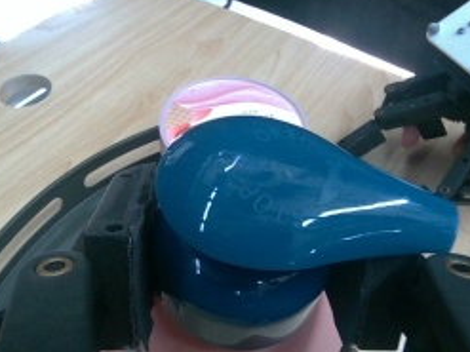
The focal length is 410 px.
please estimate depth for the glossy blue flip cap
around 0.08 m
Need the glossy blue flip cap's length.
around 0.06 m
